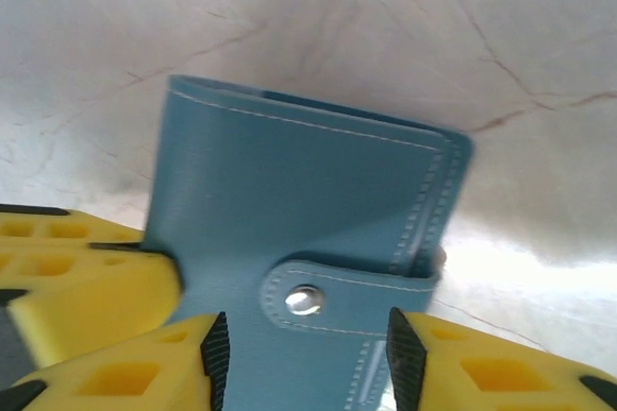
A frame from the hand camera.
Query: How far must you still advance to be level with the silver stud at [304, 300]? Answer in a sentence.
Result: Depth-wise, along the approach, the silver stud at [304, 300] lies in front of the fingers by 1.9 centimeters.
